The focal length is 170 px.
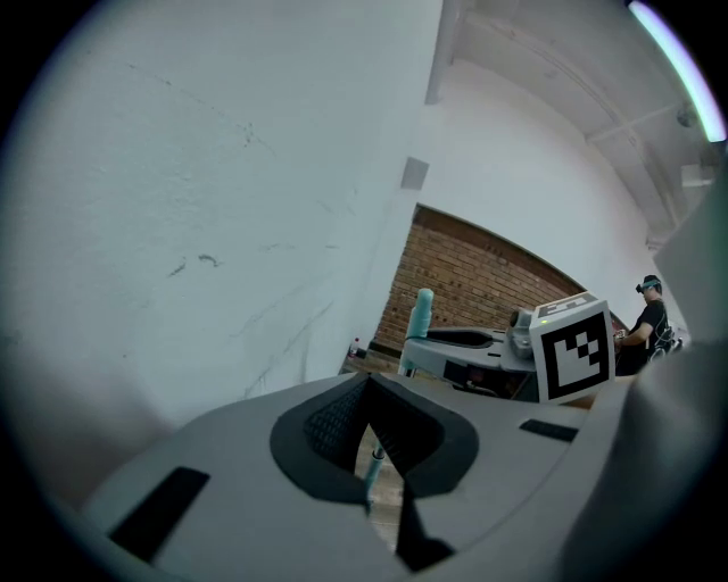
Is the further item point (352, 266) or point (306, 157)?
point (352, 266)

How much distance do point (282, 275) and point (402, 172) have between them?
106.9 centimetres

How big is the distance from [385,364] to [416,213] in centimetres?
139.3

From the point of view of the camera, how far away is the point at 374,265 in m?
1.36

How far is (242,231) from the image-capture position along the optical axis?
0.257ft

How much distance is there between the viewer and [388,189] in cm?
60.1

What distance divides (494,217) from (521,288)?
776 millimetres

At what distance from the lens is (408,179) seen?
3.417ft

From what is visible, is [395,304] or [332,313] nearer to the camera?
[332,313]

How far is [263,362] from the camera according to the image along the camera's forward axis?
0.14 m

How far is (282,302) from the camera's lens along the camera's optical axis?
0.15 m

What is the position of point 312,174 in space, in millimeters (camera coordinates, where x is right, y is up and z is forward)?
(-43, 94, 121)

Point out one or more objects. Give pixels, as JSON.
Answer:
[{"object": "person", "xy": [648, 316]}, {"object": "shaft", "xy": [372, 467]}]

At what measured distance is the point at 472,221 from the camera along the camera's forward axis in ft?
3.73

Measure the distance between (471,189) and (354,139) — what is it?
1345mm

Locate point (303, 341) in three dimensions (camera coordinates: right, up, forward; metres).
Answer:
(-0.090, -0.075, 0.236)

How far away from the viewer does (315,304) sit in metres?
0.24

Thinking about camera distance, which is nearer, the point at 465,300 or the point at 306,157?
the point at 306,157
